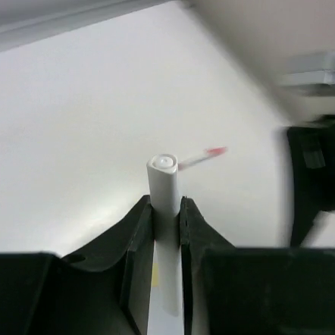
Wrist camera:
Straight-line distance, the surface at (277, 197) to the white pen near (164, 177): 526 mm.
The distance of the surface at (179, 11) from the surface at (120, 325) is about 746 mm.
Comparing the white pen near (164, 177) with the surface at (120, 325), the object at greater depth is the white pen near (164, 177).
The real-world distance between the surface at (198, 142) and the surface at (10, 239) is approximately 336 mm.
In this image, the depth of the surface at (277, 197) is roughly 587 mm.
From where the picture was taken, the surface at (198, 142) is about 547 mm away.
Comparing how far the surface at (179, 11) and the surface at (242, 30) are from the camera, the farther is the surface at (242, 30).
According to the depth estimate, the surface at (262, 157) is 617 mm from the camera.
